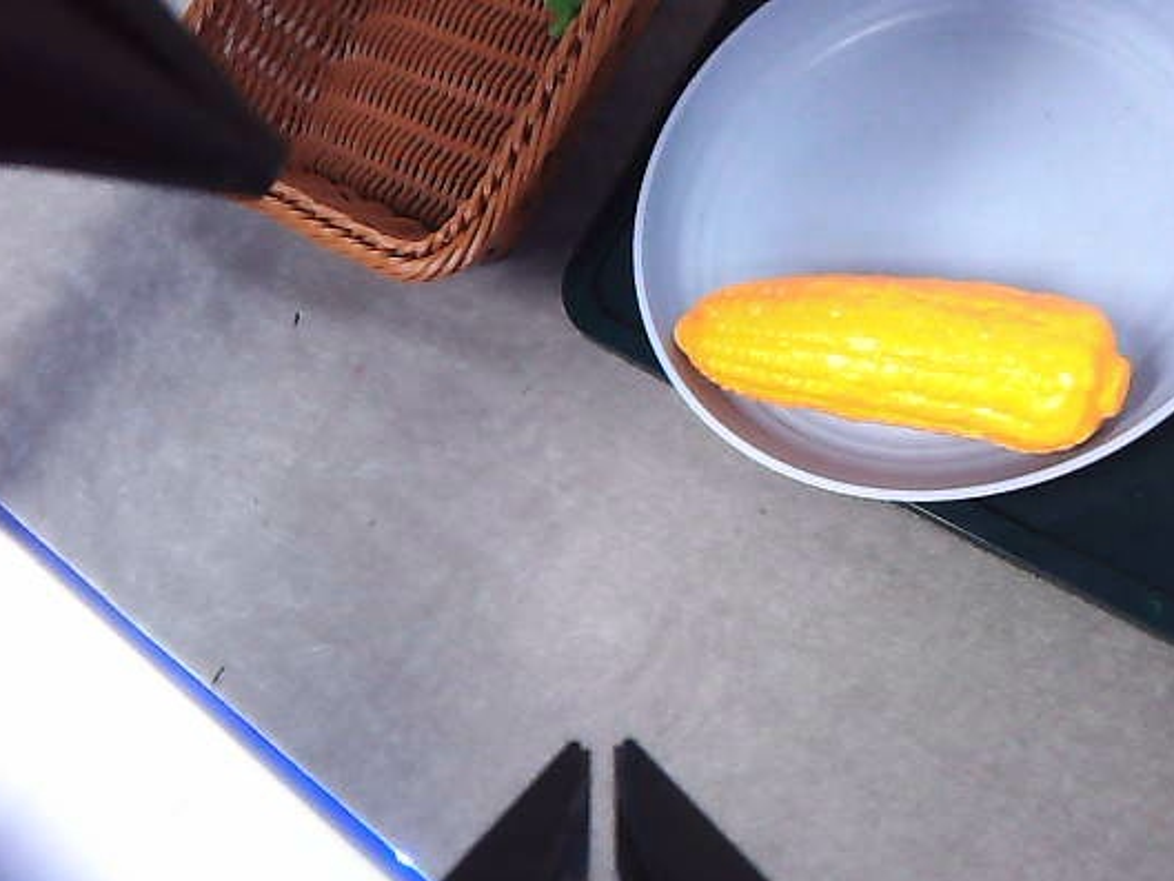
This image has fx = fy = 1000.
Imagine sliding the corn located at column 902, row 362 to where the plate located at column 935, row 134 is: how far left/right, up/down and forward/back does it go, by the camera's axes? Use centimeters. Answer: right 2.9, up 8.9, forward 5.8
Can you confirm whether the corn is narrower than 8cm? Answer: Yes
